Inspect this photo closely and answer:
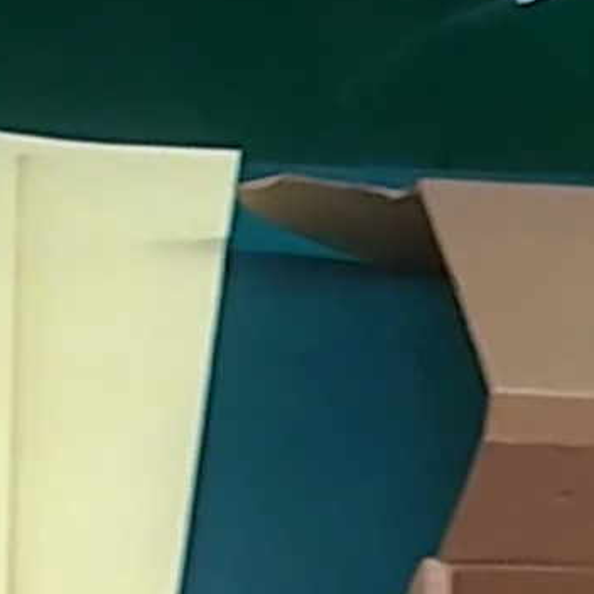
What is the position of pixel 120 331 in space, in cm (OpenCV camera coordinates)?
(-5.6, 1.1, 41.6)

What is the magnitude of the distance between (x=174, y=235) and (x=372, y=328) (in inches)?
2.84

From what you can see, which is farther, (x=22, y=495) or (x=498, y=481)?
(x=22, y=495)

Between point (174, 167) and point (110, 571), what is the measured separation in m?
0.143

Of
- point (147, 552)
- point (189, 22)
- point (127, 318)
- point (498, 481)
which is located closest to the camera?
point (498, 481)

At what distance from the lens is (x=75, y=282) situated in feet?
1.392

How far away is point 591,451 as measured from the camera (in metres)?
0.275

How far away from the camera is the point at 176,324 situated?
1.372 ft

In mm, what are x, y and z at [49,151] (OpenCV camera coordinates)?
(-86, -51, 453)

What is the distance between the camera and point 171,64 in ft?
2.106

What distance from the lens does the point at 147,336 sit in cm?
41.5

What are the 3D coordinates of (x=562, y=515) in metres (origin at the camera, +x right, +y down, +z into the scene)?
(0.059, 0.048, 0.297)

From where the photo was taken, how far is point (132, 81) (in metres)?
0.651

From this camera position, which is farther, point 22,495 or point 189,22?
point 189,22

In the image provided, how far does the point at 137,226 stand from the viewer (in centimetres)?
43.5

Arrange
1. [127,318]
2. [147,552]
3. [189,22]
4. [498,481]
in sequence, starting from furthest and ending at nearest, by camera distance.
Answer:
[189,22] > [127,318] > [147,552] > [498,481]

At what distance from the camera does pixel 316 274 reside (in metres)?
0.437

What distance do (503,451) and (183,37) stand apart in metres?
0.407

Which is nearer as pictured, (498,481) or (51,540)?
(498,481)

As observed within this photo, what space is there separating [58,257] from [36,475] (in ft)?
0.251

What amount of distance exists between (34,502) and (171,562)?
45mm

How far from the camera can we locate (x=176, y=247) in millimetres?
431

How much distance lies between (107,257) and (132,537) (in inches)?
3.83
